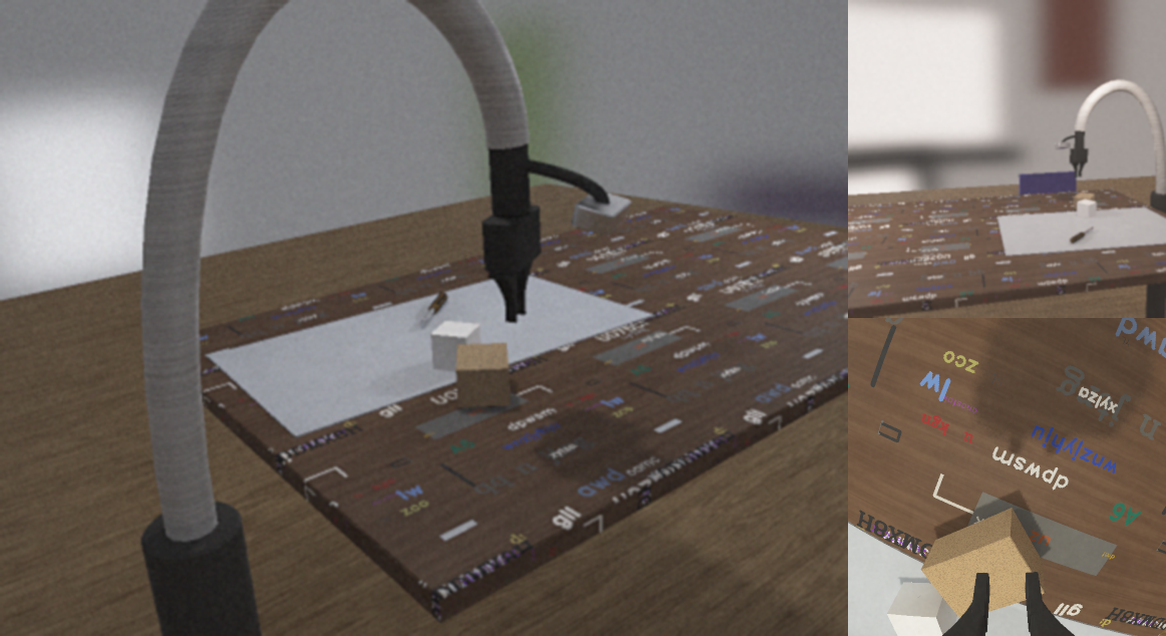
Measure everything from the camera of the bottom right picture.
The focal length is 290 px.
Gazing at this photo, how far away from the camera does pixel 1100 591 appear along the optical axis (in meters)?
0.29

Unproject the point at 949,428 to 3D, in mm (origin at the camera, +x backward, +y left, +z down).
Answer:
(-237, 48, -40)

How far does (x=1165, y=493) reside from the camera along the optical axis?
248mm

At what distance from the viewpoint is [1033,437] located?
236mm

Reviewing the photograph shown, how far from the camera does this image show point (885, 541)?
278mm

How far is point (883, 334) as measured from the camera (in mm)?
211

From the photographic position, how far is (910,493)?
258mm

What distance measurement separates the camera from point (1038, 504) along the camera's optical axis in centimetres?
25.6

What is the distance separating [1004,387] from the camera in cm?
22.4

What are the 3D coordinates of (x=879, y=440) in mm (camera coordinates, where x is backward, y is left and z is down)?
(-242, 116, -32)

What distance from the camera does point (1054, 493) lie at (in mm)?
252

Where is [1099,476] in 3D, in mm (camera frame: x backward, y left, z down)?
(-245, -81, 0)
